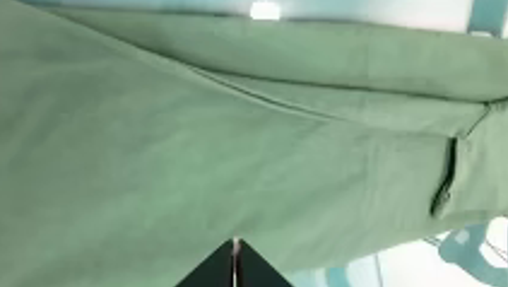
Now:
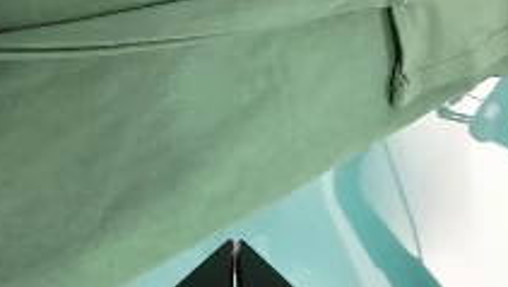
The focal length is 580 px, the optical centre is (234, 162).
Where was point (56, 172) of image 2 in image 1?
[214, 187]
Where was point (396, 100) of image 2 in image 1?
[436, 211]
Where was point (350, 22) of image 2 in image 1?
[426, 141]
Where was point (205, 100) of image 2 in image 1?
[320, 166]
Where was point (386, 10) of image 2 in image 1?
[451, 140]
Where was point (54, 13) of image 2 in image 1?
[255, 71]
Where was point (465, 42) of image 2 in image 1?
[495, 182]
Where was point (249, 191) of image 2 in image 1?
[324, 248]
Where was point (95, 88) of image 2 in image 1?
[259, 133]
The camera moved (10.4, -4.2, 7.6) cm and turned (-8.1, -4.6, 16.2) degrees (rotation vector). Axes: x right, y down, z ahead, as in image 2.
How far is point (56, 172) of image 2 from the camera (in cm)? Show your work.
In image 1: (214, 187)
Lens distortion: small
With the camera's turn undone = (214, 187) rotated by (8.1, 4.6, -16.2) degrees = (256, 104)
Disparity in x = 256 − 56 = 200 px
Pixels from centre = 256 − 234 = 22 px
Depth = (focal length × move right − pixels from centre × move ahead) / disparity = (580 × 10.4 − 22 × 7.6) / 200 = (6032 − 167.2) / 200 = 5864.8 / 200 = 29.3 cm
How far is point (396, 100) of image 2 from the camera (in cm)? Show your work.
In image 1: (436, 211)
Lens distortion: small
With the camera's turn undone = (436, 211) rotated by (8.1, 4.6, -16.2) degrees = (485, 63)
Disparity in x = 485 − 396 = 89 px
Pixels from centre = 485 − 234 = 251 px
Depth = (focal length × move right − pixels from centre × move ahead) / disparity = (580 × 10.4 − 251 × 7.6) / 89 = (6032 − 1907.6) / 89 = 4124.4 / 89 = 46.3 cm
